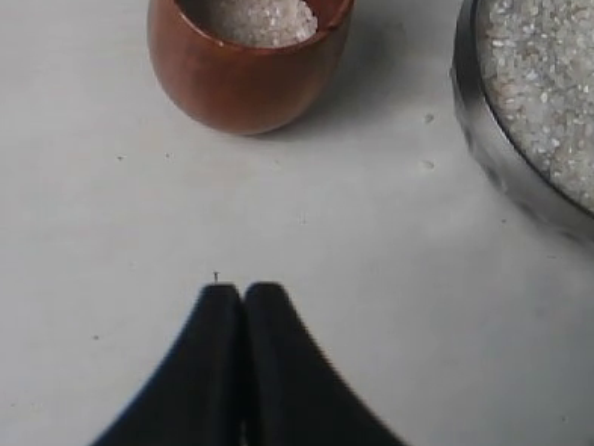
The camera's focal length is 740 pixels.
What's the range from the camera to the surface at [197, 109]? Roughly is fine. ~11 inches.
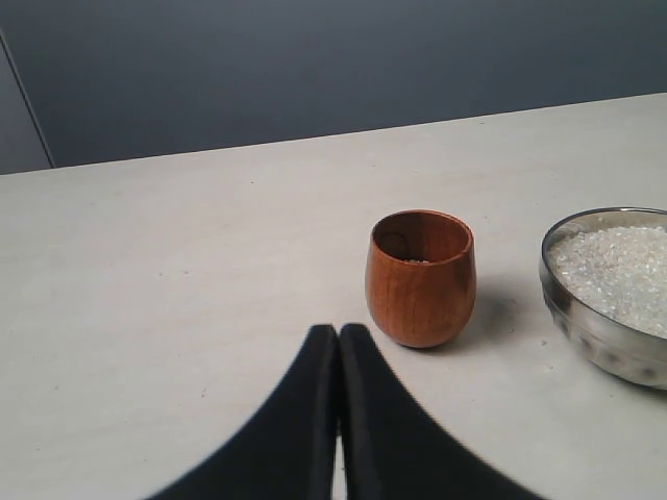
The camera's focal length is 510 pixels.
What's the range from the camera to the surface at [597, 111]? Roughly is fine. ~29 inches.
